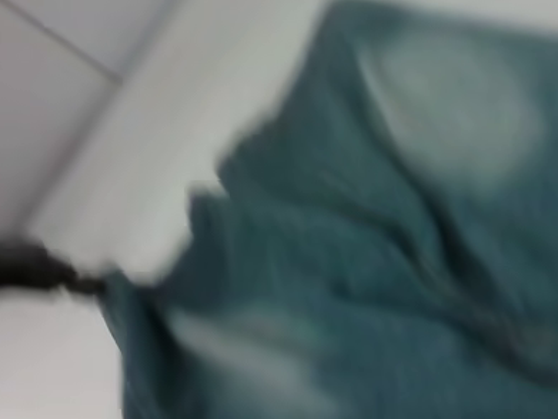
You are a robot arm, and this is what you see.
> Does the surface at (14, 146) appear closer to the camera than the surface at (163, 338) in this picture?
no
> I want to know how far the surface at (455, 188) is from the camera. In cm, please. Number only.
45.2
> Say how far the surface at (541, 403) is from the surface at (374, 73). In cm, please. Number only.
27.3
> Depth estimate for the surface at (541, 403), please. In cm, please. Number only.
34.8
